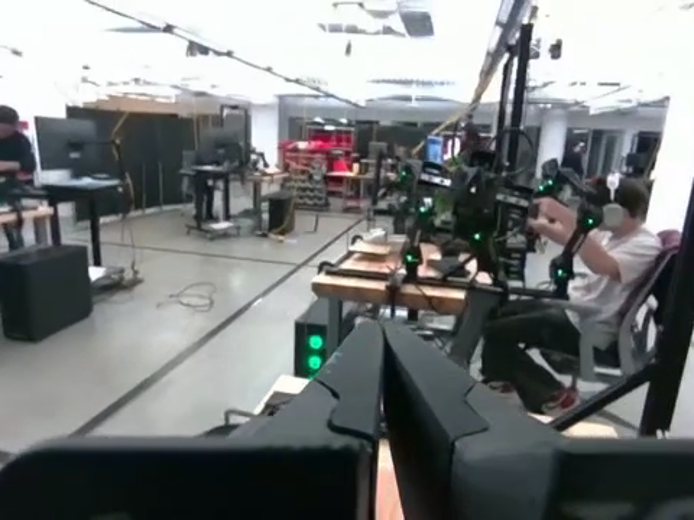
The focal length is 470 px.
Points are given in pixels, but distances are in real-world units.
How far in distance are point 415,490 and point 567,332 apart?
2477 mm

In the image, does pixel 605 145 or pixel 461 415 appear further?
pixel 605 145

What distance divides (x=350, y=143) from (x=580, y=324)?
4.133m

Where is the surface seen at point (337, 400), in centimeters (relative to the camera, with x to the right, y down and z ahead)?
(-0.1, 2.0, 6.8)

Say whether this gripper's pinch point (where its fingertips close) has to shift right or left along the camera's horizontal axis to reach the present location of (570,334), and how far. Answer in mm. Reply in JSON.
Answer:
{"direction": "right", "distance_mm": 1087}

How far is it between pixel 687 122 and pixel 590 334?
206.7 cm

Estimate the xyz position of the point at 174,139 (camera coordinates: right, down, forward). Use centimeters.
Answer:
(-215.0, -150.0, 580.9)

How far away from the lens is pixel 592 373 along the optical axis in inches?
90.45

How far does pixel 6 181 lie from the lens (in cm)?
359.5

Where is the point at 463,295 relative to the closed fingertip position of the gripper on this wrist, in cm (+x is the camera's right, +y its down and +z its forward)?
(48.2, 13.0, 187.2)

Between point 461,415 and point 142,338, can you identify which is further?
point 142,338

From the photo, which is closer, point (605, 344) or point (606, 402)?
point (606, 402)

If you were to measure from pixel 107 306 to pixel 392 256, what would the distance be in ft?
8.972

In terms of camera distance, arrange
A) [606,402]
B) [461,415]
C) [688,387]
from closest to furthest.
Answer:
[461,415], [606,402], [688,387]

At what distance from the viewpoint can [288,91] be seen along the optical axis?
5.753 m

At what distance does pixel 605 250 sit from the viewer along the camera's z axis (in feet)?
6.698

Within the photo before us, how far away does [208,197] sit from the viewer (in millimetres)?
6420

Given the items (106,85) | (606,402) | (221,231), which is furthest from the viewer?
(221,231)

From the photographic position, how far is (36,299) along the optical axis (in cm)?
318.2

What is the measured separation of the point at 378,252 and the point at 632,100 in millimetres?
3879

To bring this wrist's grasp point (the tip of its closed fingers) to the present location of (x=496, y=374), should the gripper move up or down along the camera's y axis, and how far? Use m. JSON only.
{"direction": "down", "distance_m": 0.577}

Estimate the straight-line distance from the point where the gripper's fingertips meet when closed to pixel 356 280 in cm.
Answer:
201.8

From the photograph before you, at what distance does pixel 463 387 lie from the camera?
72mm

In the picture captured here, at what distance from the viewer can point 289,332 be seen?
362.3 centimetres

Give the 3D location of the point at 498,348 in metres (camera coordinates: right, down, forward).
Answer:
(0.766, 0.452, 2.370)

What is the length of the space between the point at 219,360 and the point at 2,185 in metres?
2.234

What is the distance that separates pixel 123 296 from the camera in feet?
13.683
